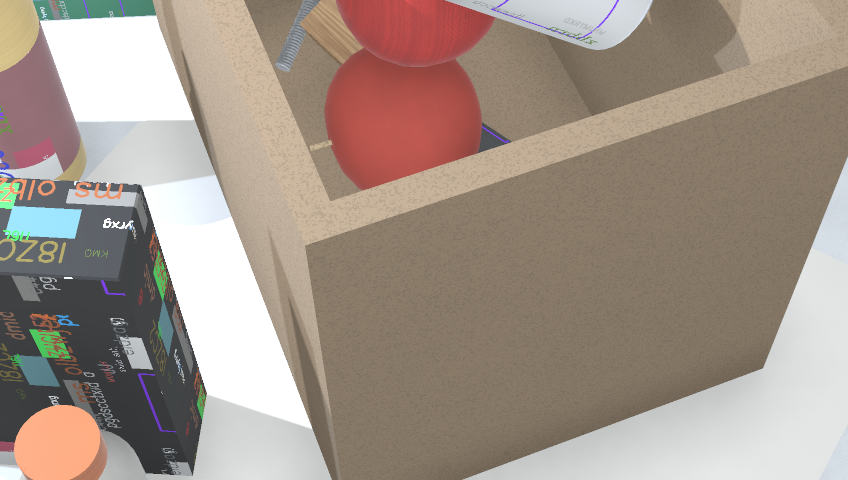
how about the bolt at <294, 37>, is it farther than 110 centimetres from the camera
nope
Give me the depth of point <716, 450>. Round it. Spell it out.
sixty-three centimetres
camera-to-point <306, 93> minus camera-to-point <814, 102>? Round it. Spell it out.
twenty-six centimetres
